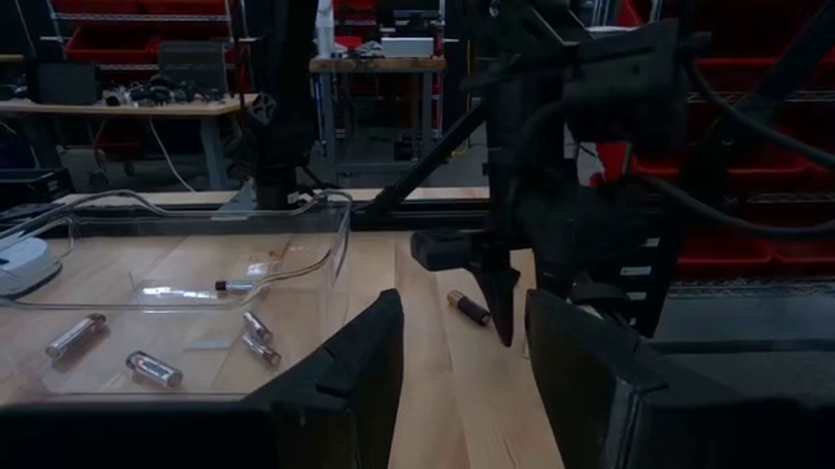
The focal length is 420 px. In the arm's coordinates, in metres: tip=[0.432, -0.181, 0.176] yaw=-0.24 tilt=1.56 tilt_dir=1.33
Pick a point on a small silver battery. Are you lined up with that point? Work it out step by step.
Small silver battery: at (140, 362)
Spot straight below the gripper: below the picture
Error right in the picture ≈ -0.225 m
Error up in the picture ≈ 0.180 m
Picture right, in the arm's axes = (cos(yaw), sin(yaw)) = (cos(-0.24), sin(-0.24)) = (0.971, -0.238)
Picture up, in the arm's axes = (-sin(yaw), cos(yaw)) = (0.238, 0.971)
Move = error right * picture right + error up * picture up = -0.225 * (0.971, -0.238) + 0.180 * (0.238, 0.971) = (-0.176, 0.228) m
New position = tip + move = (0.432, -0.181) + (-0.176, 0.228) = (0.256, 0.047) m
Distance to move = sqrt((-0.176)^2 + 0.228^2) = 0.288 m
Lined up (within 0.02 m)? 0.288 >= 0.02, so no
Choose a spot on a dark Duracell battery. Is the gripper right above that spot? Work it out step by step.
Dark Duracell battery: at (465, 305)
Spot straight below the gripper: below the picture
Error right in the picture ≈ 0.039 m
Error up in the picture ≈ 0.259 m
Picture right, in the arm's axes = (cos(yaw), sin(yaw)) = (cos(-0.24), sin(-0.24)) = (0.971, -0.238)
Picture up, in the arm's axes = (-sin(yaw), cos(yaw)) = (0.238, 0.971)
Move = error right * picture right + error up * picture up = 0.039 * (0.971, -0.238) + 0.259 * (0.238, 0.971) = (0.100, 0.242) m
New position = tip + move = (0.432, -0.181) + (0.100, 0.242) = (0.532, 0.061) m
Distance to move = sqrt(0.100^2 + 0.242^2) = 0.262 m
Lined up (within 0.02 m)? 0.262 >= 0.02, so no
